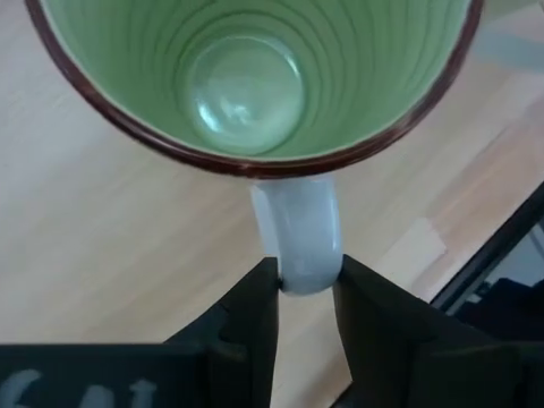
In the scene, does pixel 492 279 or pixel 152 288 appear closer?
pixel 152 288

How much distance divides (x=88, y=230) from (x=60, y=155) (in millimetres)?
34

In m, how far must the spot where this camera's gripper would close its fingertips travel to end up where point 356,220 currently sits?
0.133

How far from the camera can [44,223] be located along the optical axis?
155 mm

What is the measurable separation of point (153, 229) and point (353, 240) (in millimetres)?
119

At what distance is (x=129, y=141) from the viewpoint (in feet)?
0.534

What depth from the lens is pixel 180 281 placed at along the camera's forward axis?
0.172 metres

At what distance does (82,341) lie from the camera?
0.533 feet

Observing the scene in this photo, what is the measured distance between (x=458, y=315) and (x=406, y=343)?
0.816 ft

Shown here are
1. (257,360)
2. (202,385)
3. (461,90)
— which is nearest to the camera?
(202,385)

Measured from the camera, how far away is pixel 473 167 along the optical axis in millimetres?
270

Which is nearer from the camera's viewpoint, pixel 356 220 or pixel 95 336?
pixel 95 336

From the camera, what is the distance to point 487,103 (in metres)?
0.271

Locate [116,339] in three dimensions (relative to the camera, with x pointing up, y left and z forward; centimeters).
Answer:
(-6.2, 7.1, 16.6)

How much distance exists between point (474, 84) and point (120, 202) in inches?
9.99

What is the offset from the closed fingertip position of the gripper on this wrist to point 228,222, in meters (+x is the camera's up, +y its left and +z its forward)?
(0.011, 0.031, 0.067)

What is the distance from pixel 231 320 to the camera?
67 mm

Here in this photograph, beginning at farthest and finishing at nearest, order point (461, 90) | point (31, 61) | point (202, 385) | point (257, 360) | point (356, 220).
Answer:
point (461, 90) → point (356, 220) → point (31, 61) → point (257, 360) → point (202, 385)

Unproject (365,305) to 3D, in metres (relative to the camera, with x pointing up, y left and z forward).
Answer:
(-0.022, -0.020, 0.079)

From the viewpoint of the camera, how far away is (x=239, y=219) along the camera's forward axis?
17.8cm

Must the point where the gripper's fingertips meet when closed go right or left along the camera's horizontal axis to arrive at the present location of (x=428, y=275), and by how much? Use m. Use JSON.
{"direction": "right", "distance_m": 0.104}

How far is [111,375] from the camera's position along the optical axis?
36 mm

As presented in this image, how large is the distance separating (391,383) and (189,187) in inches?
4.99

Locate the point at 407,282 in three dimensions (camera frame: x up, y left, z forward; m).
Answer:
(-0.056, -0.096, 0.258)

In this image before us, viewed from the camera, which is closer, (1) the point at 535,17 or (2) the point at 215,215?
(2) the point at 215,215

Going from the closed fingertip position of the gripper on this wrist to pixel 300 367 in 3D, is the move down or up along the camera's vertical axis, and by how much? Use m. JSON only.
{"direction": "down", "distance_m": 0.068}

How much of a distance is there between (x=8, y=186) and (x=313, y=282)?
135 mm
